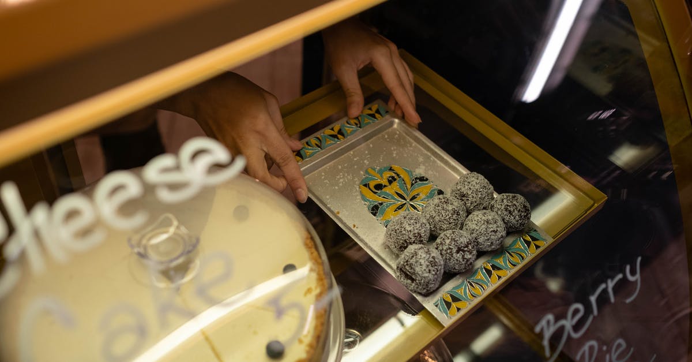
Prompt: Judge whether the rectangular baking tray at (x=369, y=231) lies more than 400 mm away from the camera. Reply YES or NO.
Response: YES

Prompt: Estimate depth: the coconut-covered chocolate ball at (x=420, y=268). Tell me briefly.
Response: 847 mm.

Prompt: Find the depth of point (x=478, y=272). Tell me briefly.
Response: That's 900 mm.

